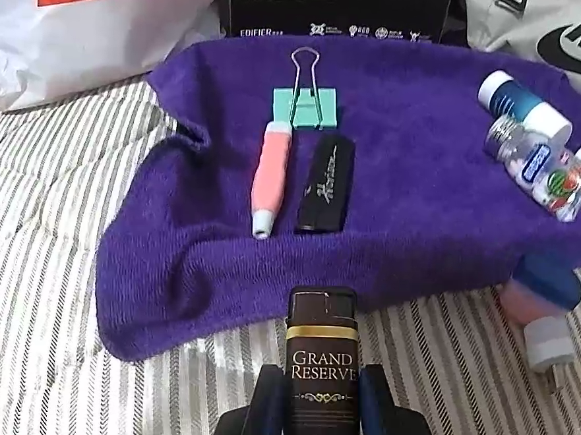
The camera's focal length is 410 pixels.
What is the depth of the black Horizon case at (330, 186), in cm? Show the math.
Real size ≈ 2.4 cm
Edges: (307, 180), (350, 191)
Size in the image = √((350 - 307)² + (191 - 180)²) = 44 px
Depth = focal length · real size / size in the image = 410 · 2.4 / 44 = 22.4 cm
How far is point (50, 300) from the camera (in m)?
0.17
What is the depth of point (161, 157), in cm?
17.6
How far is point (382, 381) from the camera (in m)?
0.11
